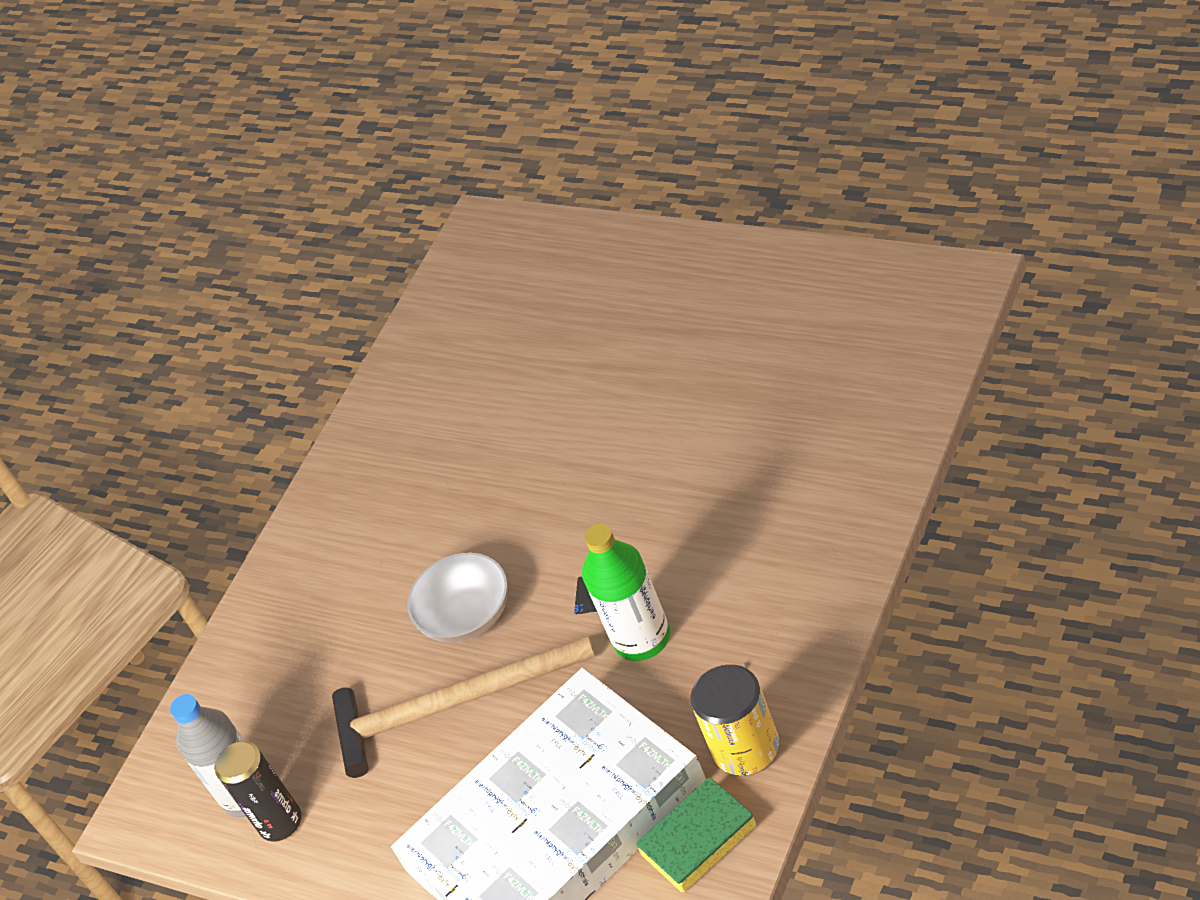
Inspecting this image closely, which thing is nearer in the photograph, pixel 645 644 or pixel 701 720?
pixel 701 720

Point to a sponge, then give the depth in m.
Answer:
(696, 834), 2.256 m

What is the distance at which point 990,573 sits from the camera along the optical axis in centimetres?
353.0

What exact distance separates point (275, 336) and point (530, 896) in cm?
231.4

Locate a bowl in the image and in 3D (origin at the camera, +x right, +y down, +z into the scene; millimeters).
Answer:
[458, 597], at (-168, 175, 2574)

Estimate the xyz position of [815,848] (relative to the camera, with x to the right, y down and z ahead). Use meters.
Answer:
(0.327, 0.605, 3.289)

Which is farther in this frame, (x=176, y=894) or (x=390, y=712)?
(x=176, y=894)

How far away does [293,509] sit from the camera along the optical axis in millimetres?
2744

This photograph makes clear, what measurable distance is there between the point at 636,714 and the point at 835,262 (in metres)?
0.732

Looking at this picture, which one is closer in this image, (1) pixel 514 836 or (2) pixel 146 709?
(1) pixel 514 836

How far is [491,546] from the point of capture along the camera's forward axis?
2617mm

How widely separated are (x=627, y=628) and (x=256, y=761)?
42.9 cm

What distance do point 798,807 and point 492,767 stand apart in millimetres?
333

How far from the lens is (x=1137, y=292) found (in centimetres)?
383.5

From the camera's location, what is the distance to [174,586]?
10.985ft

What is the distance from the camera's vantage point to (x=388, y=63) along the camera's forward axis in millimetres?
4845

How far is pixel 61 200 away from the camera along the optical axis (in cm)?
483.6

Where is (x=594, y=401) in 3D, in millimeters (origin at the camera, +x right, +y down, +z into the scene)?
(-7, -61, 2727)

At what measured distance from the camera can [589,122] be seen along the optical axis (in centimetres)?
453.0
